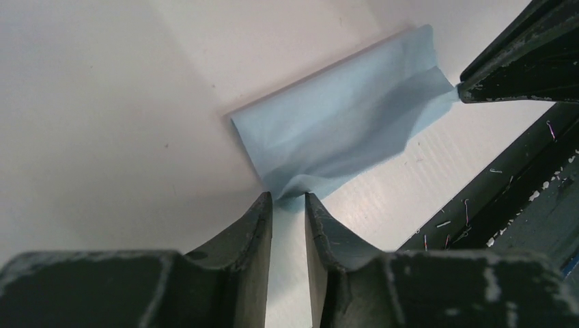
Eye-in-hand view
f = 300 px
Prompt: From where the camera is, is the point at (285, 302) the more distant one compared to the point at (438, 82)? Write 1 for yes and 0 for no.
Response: 0

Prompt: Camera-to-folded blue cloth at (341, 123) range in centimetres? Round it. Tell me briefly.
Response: Maybe 17 cm.

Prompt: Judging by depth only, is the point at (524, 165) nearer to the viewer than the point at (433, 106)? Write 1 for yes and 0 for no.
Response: 0

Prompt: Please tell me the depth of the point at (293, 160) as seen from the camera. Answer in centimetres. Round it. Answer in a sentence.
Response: It's about 16 cm away.

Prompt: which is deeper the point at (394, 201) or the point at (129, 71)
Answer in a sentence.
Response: The point at (394, 201) is the farther one.

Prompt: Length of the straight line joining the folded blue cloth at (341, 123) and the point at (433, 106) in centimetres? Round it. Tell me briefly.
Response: Straight line: 6 cm.

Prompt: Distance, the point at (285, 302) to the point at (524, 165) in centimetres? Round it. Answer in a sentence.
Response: The distance is about 21 cm.

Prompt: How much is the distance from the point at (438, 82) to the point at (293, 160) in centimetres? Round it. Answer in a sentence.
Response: It's about 11 cm.

